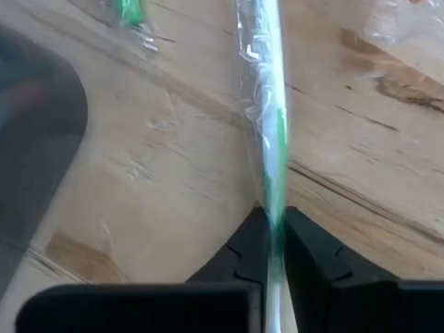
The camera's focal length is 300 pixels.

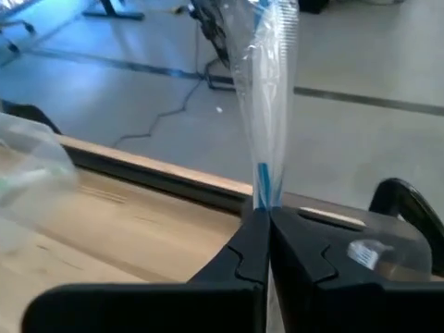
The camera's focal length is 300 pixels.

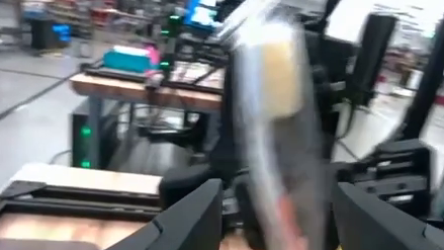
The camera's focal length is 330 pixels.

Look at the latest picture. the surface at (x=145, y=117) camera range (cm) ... 284.9
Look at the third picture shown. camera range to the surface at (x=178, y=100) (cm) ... 167.1
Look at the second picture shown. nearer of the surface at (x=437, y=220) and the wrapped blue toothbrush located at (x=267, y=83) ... wrapped blue toothbrush located at (x=267, y=83)
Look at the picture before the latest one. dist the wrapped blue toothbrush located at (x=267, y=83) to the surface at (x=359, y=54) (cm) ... 222.3
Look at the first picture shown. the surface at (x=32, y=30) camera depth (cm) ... 11.3
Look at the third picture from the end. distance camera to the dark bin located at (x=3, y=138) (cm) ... 12.0
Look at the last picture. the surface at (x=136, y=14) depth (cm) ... 552.3
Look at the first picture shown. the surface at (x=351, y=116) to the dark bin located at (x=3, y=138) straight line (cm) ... 12.8
